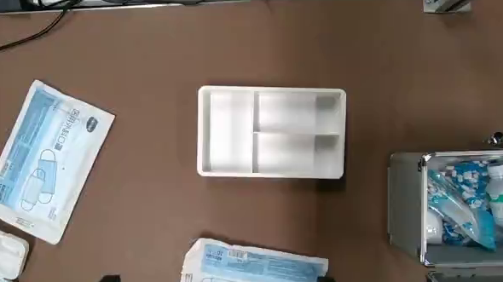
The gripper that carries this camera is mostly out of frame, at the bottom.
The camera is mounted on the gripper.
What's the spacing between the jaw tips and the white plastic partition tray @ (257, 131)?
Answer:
Around 424 mm
